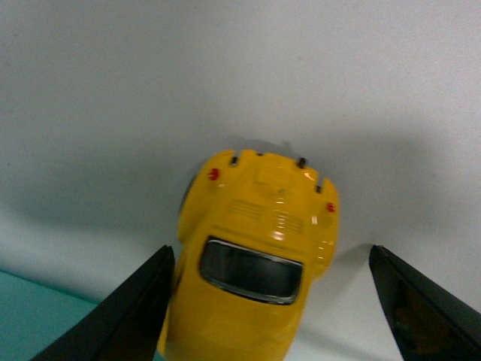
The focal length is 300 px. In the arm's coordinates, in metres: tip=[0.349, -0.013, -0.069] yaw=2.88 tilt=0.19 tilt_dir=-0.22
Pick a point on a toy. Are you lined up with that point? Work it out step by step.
Toy: pixel (258, 229)
Where the gripper would land: (266, 247)
Gap right in the picture ≈ -0.002 m
Gap up in the picture ≈ 0.021 m
Picture right, in the arm's axes = (cos(yaw), sin(yaw)) = (cos(2.88), sin(2.88)) = (-0.966, 0.259)
Picture up, in the arm's axes = (-sin(yaw), cos(yaw)) = (-0.259, -0.966)
Move = gap right × picture right + gap up × picture up = -0.002 × (-0.966, 0.259) + 0.021 × (-0.259, -0.966) = (-0.004, -0.021) m
Goal = tip + move = (0.349, -0.013) + (-0.004, -0.021) = (0.345, -0.034) m
Distance to move = √((-0.004)² + (-0.021)²) = 0.021 m
Lined up (within 0.02 m)? 0.021 ≥ 0.02, so no
